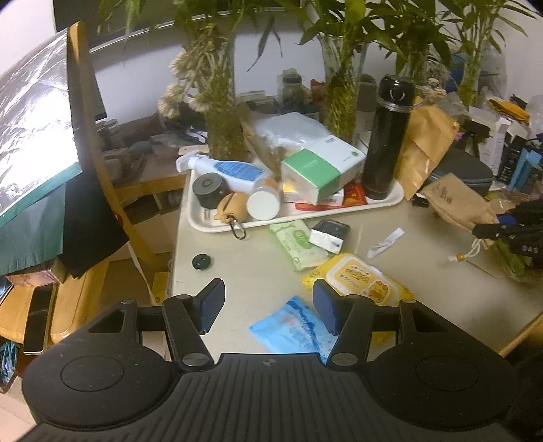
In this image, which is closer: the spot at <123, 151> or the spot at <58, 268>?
The spot at <58, 268>

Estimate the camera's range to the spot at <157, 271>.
About 84.9 cm

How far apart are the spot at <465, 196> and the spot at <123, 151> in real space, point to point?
About 93.4 cm

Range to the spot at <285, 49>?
About 81.6 cm

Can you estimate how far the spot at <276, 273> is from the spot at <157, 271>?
About 64.2 cm

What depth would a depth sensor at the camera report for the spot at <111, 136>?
About 78.6 cm

